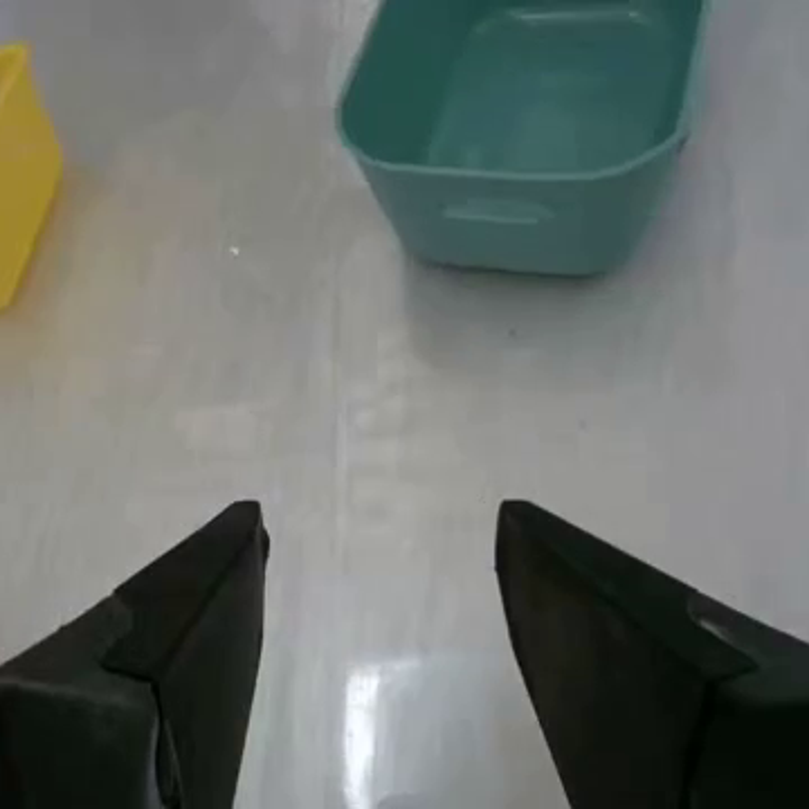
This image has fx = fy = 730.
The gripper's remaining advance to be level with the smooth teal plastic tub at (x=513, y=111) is 21.3 cm.
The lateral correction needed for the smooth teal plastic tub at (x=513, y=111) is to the right.
